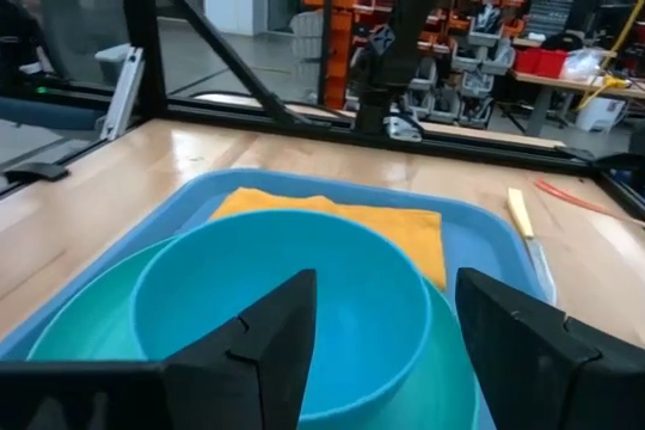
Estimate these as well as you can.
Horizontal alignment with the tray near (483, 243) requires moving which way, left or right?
right

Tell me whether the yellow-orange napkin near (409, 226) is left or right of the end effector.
right

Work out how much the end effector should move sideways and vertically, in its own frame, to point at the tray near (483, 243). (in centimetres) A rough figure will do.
right by 13 cm and down by 11 cm

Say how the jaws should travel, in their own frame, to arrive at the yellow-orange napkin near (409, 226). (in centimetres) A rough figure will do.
right by 5 cm, down by 9 cm and forward by 27 cm

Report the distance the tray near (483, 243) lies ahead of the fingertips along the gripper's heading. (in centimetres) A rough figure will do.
approximately 28 cm

